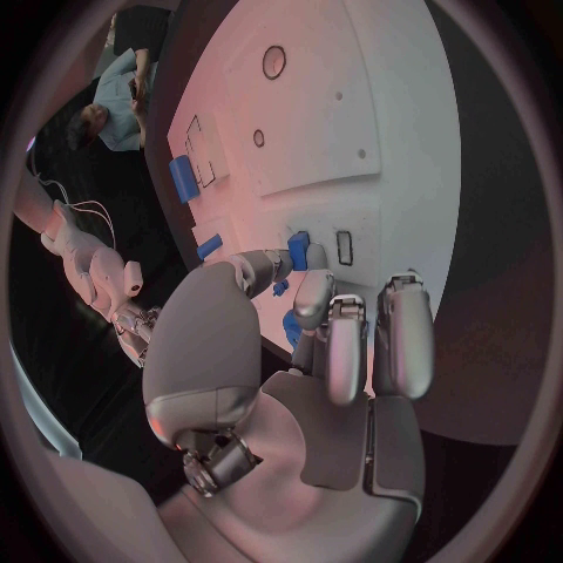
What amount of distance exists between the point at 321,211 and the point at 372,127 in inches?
2.32

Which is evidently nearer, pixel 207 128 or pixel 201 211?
pixel 207 128

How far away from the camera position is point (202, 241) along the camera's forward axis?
271mm

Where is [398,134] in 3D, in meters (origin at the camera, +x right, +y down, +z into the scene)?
(0.064, -0.067, 0.061)

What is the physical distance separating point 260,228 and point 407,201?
0.14 meters

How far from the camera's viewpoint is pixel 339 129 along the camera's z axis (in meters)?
0.07

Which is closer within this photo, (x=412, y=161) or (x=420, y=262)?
(x=412, y=161)

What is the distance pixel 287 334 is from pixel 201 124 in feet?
0.77

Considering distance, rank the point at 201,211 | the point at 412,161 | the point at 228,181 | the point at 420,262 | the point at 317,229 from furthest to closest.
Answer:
1. the point at 201,211
2. the point at 228,181
3. the point at 317,229
4. the point at 420,262
5. the point at 412,161

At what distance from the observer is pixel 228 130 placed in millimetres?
132

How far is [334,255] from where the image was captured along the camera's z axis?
4.83 inches

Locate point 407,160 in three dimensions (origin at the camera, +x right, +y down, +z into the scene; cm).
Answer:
(7.1, -5.6, 6.4)

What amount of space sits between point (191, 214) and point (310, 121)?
0.957ft

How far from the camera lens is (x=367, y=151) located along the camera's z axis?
0.239ft

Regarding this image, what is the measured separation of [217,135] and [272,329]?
0.27 m

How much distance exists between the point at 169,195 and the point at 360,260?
0.46 meters

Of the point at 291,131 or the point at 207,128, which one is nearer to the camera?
the point at 291,131

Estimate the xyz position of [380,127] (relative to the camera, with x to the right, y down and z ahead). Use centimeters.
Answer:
(5.5, -7.1, 6.5)

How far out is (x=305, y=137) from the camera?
0.295 ft

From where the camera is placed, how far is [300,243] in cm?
12.2

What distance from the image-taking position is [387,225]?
0.299 ft

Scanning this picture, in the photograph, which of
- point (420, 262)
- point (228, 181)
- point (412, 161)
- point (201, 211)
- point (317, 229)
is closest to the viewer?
point (412, 161)

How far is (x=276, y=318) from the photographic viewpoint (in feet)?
0.88
